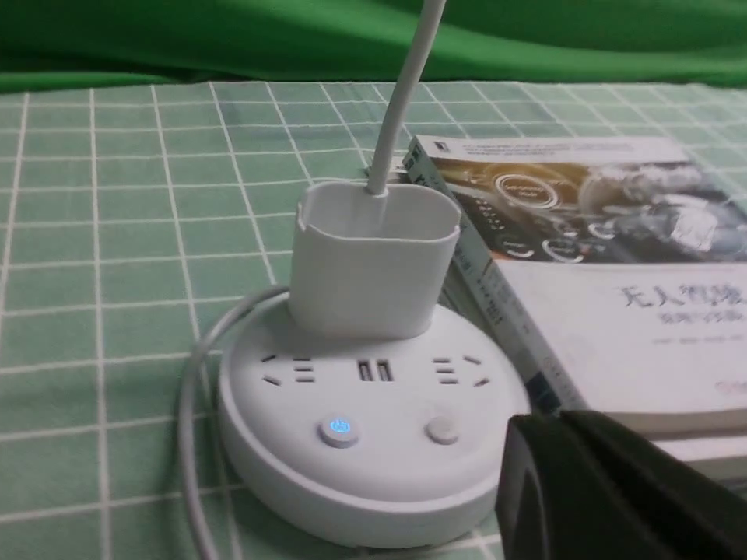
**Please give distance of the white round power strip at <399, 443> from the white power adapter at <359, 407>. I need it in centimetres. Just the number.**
2.3

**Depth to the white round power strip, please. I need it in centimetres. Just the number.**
28.1

